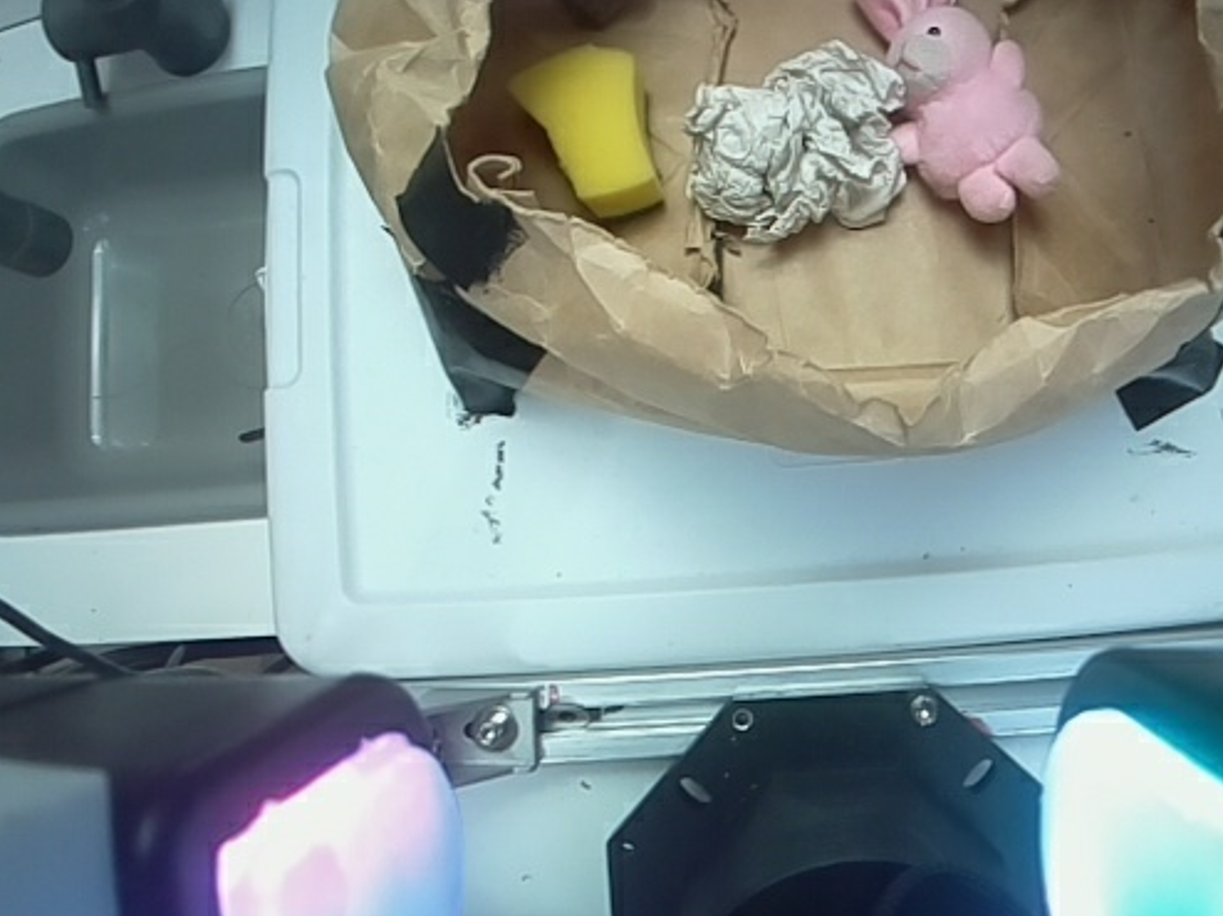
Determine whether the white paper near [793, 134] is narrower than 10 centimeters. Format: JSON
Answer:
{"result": true}
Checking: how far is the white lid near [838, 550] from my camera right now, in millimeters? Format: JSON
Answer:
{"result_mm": 278}
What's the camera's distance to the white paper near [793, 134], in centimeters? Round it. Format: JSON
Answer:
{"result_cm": 25}
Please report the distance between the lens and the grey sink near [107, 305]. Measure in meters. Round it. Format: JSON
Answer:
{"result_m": 0.33}
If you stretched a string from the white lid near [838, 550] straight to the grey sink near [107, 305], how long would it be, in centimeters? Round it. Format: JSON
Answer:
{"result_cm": 32}
